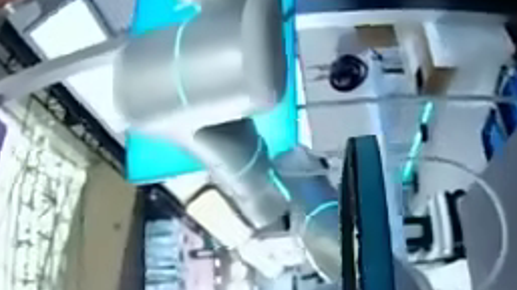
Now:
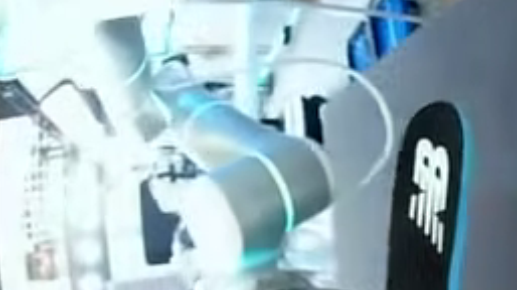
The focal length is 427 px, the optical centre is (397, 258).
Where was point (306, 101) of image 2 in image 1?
[450, 196]
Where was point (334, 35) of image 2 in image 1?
[468, 126]
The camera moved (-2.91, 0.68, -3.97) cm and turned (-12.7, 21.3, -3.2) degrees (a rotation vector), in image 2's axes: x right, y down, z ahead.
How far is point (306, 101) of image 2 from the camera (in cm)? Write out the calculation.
In image 1: (450, 196)
Lens distortion: too large to triangulate
Estimated depth ≈ 313.2 cm
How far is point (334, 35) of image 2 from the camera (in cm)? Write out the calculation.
In image 1: (468, 126)
Lens distortion: too large to triangulate
Estimated depth ≈ 280.8 cm
